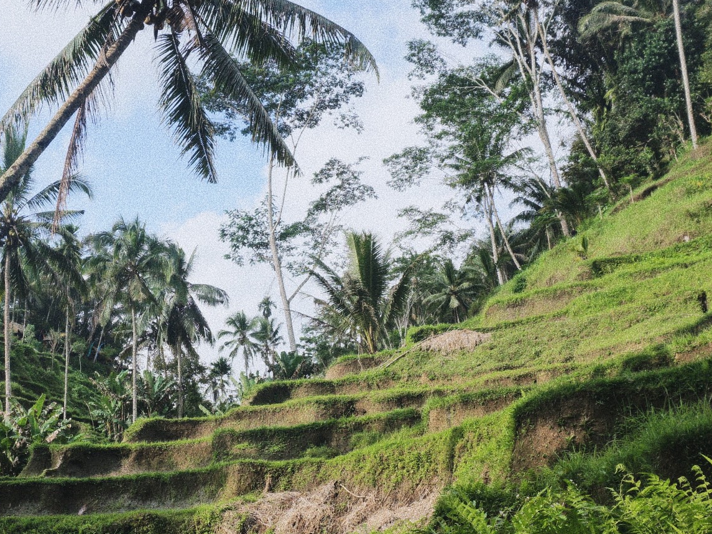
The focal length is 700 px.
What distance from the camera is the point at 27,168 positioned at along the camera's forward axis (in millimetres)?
10303

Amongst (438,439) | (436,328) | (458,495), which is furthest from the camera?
(436,328)

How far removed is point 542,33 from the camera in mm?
30035

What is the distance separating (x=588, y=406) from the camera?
27.9 feet

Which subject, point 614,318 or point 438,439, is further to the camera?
point 614,318

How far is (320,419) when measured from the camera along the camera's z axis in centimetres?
1556

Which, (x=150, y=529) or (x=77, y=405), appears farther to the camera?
(x=77, y=405)

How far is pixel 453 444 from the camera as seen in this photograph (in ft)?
33.5

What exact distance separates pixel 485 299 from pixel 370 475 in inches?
743

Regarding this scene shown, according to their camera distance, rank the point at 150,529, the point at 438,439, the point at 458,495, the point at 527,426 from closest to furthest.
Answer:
the point at 458,495
the point at 527,426
the point at 438,439
the point at 150,529

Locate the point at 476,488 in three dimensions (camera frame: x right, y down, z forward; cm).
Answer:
(120, 223, 697)

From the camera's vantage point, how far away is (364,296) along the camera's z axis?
68.4 feet

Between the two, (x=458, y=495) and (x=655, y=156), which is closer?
(x=458, y=495)

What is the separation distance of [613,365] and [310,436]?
656 centimetres

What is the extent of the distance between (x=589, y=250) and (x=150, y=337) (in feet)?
75.2

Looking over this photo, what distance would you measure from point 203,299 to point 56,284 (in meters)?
6.91

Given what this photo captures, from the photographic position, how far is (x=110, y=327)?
47.7 meters

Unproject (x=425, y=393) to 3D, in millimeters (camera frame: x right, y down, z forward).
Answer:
(1436, 2668, 14595)

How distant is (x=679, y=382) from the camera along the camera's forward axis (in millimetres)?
8245

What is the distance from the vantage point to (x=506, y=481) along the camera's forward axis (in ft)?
26.9

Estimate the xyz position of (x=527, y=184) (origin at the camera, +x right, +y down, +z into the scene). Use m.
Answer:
(7.06, -3.37, 29.78)

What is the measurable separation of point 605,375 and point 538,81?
24647mm

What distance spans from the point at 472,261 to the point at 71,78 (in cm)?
2389
